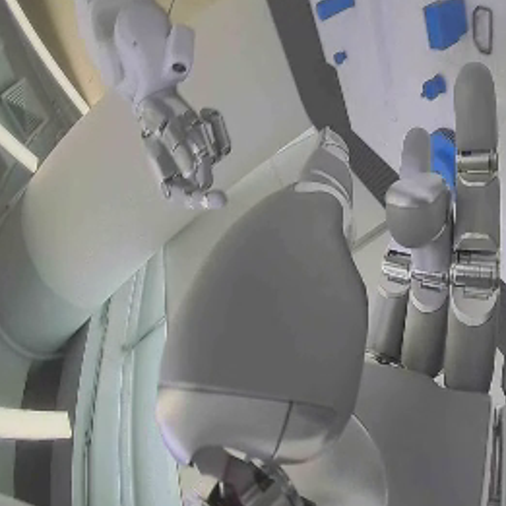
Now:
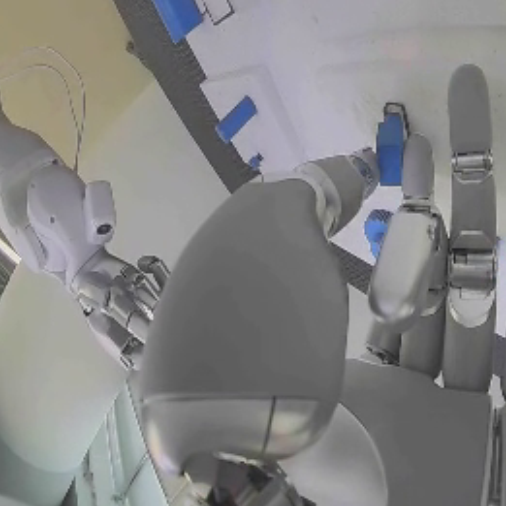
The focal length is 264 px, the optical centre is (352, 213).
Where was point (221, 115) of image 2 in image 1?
[318, 0]
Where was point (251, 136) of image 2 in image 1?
[341, 26]
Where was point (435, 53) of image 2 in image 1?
out of view
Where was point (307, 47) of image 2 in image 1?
out of view
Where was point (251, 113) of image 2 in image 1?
[347, 4]
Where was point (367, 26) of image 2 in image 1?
out of view
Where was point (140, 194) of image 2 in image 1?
[213, 80]
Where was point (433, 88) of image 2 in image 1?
out of view
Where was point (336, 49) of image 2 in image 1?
out of view
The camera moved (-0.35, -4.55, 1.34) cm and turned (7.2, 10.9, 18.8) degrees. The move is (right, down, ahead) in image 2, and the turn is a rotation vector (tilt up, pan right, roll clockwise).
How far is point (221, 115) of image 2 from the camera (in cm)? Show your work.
Same point in image 1: (318, 0)
Lens distortion: too large to triangulate
Depth by eye: about 27.8 cm
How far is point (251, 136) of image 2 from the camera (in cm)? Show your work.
Same point in image 1: (341, 26)
Lens distortion: too large to triangulate
Depth by eye: about 26.3 cm
